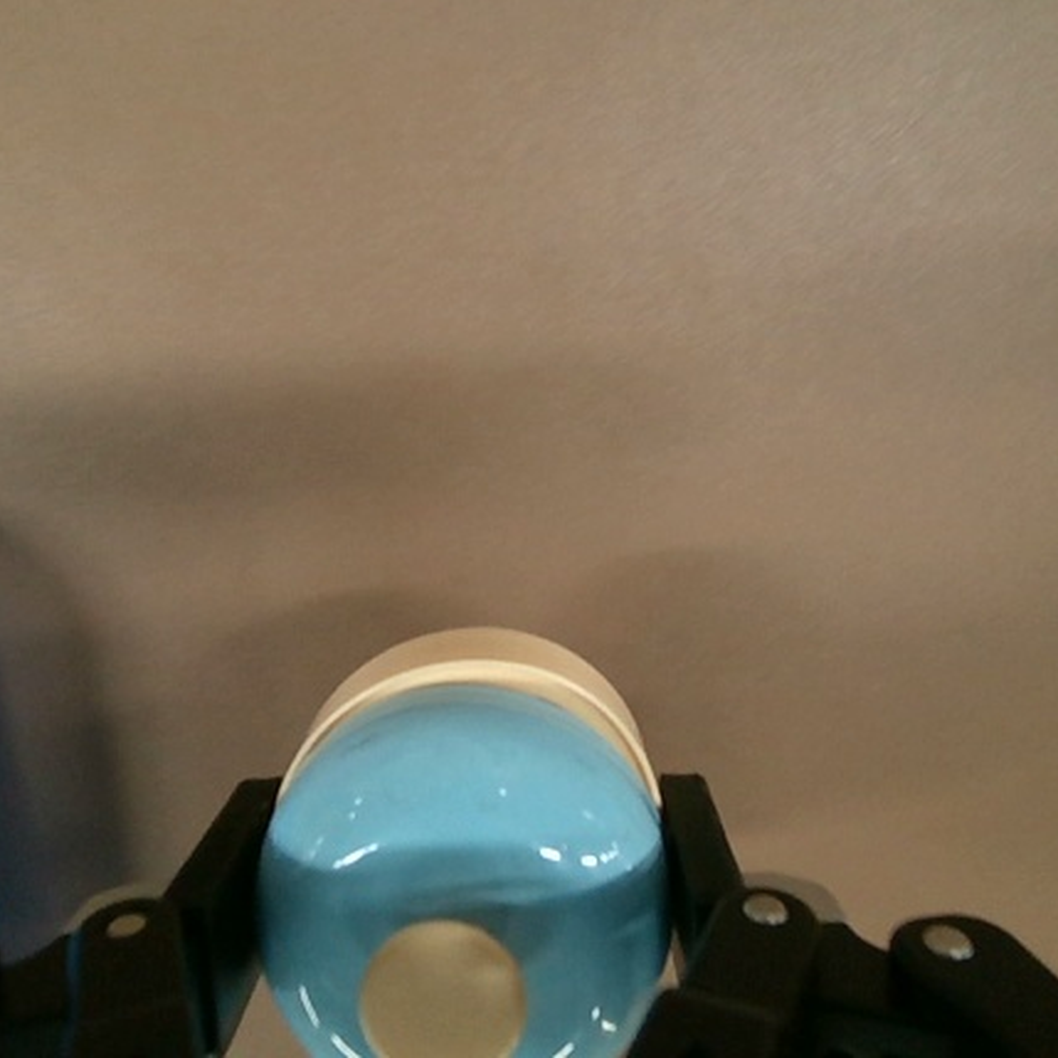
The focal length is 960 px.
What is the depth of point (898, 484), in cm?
20.3
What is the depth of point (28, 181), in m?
0.193
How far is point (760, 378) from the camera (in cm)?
20.0
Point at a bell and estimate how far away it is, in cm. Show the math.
Position in the image: (462, 874)
Edge pixels: (265, 842), (662, 842)
Span in pixels = 662 - 265 = 397 px
Actual span ≈ 5.3 cm
Depth = focal length · actual span / span in pixels = 960 · 5.3 / 397 = 12.8 cm
